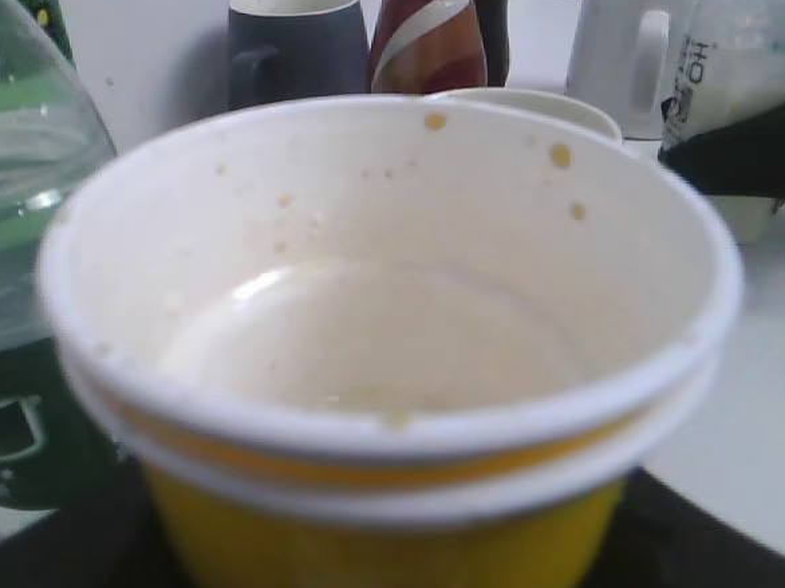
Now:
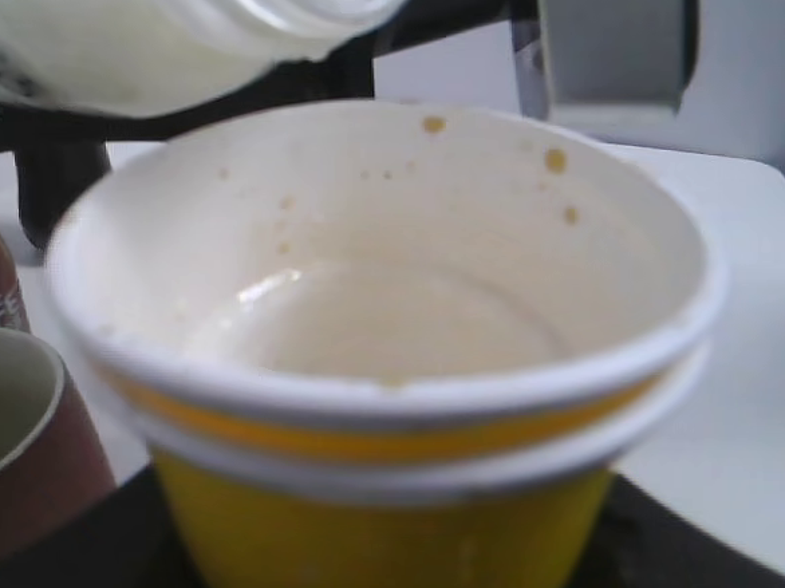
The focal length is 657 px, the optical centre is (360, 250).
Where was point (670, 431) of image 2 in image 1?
out of view
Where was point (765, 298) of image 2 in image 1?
out of view
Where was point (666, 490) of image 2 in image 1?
out of view
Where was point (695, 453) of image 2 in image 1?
out of view
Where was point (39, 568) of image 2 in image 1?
on the gripper
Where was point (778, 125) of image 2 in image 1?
out of view
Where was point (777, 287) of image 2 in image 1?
out of view
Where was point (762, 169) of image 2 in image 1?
out of view
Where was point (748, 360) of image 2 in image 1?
out of view
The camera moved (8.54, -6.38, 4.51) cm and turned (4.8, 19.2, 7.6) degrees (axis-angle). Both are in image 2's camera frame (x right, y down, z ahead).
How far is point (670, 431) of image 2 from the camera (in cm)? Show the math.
In image 1: out of view, so can't triangulate
Depth by eye ~ 30.2 cm
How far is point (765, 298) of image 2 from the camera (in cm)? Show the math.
In image 1: out of view, so can't triangulate
Depth by eye ~ 39.7 cm
